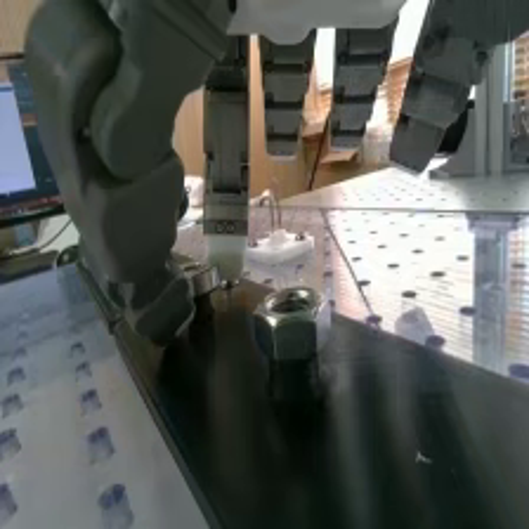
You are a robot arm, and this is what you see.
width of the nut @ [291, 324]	20 mm
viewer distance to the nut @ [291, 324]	80 mm
